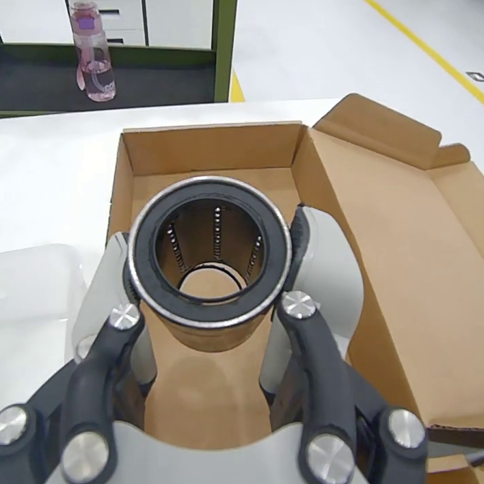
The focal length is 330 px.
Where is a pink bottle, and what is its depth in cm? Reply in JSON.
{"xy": [95, 77], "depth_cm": 79.8}
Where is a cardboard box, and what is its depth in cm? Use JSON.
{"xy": [469, 333], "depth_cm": 27.1}
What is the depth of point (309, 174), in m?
0.372
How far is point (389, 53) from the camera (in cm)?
194.1
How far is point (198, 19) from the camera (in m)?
1.676
